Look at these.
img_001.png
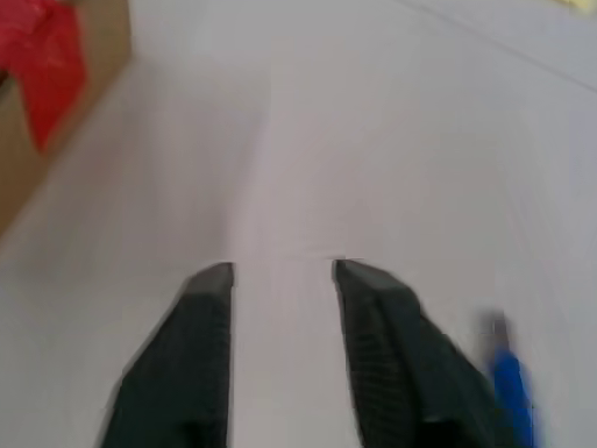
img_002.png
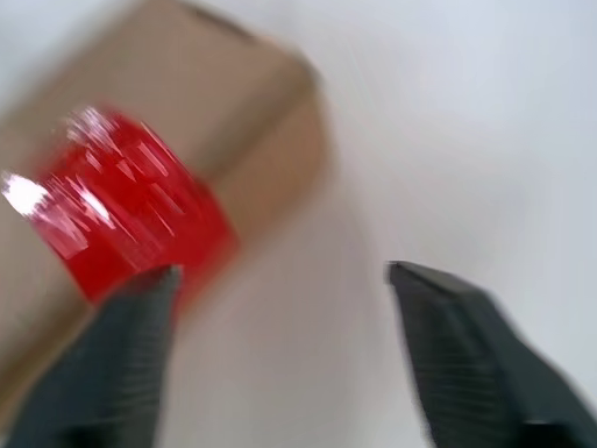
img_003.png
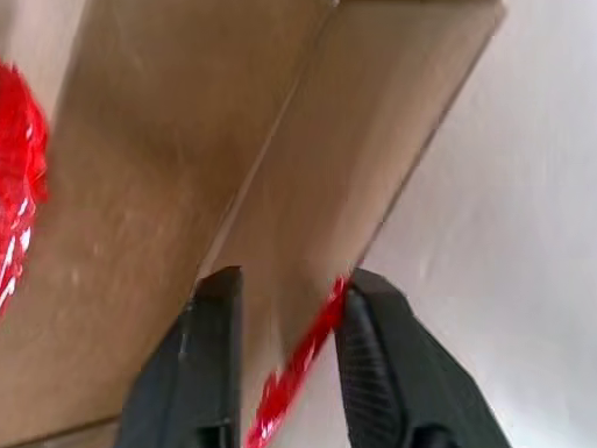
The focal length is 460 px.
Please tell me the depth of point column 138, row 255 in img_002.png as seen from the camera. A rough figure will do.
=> The distance between the lens and point column 138, row 255 in img_002.png is 12cm.
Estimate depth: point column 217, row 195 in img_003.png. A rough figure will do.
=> The camera's distance to point column 217, row 195 in img_003.png comes out to 12cm.
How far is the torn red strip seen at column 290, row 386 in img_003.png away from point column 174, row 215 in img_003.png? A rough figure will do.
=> The distance separating the torn red strip seen at column 290, row 386 in img_003.png and point column 174, row 215 in img_003.png is roughly 5cm.
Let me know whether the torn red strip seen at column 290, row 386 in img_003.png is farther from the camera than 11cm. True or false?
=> false
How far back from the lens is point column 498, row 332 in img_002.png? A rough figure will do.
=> Point column 498, row 332 in img_002.png has a depth from the camera of 7cm.
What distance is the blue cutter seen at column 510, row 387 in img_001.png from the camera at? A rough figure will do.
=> Seen from the camera, the blue cutter seen at column 510, row 387 in img_001.png lies at a depth of 18cm.
